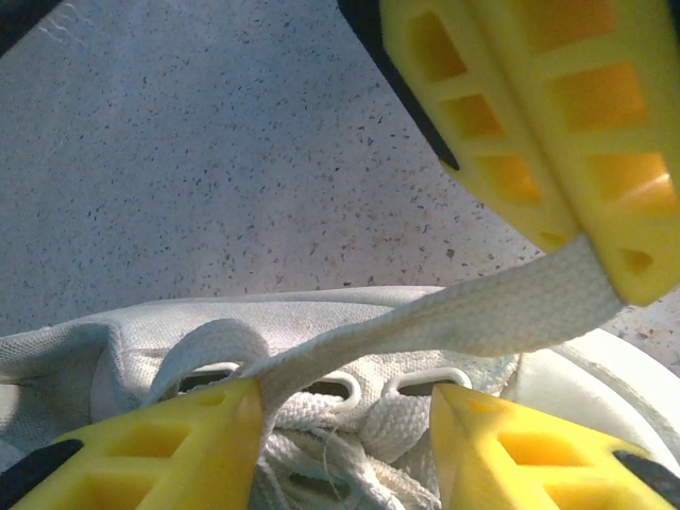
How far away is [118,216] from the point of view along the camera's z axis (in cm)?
28.2

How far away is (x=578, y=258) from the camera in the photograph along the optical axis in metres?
0.06

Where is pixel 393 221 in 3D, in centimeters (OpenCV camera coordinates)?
(2.4, -1.5, 18.8)

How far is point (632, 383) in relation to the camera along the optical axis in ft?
0.32

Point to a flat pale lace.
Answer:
(457,313)

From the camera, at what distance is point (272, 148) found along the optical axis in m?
0.23

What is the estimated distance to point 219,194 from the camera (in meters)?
0.24

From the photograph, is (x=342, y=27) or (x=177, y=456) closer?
(x=177, y=456)

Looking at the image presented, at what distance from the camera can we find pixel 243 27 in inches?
10.77

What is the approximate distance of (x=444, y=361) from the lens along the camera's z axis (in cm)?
11.7

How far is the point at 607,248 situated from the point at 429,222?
0.12 m

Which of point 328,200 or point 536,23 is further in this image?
point 328,200

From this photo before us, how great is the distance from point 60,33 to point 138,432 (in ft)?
1.57

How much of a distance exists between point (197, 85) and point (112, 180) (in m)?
0.09

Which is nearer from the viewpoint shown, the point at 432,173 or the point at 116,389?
the point at 116,389

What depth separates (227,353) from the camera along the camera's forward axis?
0.10 meters

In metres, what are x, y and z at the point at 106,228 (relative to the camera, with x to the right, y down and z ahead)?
(-0.162, -0.018, 0.285)

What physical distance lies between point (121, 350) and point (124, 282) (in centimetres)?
15.7
